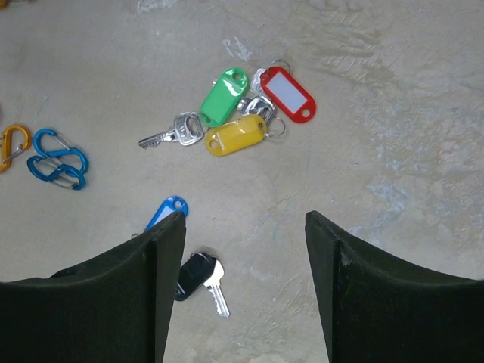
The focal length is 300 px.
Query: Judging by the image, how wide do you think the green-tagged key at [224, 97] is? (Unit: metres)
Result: 0.023 metres or so.
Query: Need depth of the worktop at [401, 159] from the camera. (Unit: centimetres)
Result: 21.9 centimetres from the camera.
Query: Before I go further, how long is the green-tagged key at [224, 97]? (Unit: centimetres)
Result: I make the green-tagged key at [224, 97] about 5.0 centimetres.
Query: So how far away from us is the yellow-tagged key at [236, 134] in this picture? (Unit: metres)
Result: 0.225 metres.
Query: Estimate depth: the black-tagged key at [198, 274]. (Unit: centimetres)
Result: It's roughly 23.4 centimetres from the lens.
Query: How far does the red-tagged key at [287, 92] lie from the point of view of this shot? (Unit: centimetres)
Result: 21.9 centimetres or so.
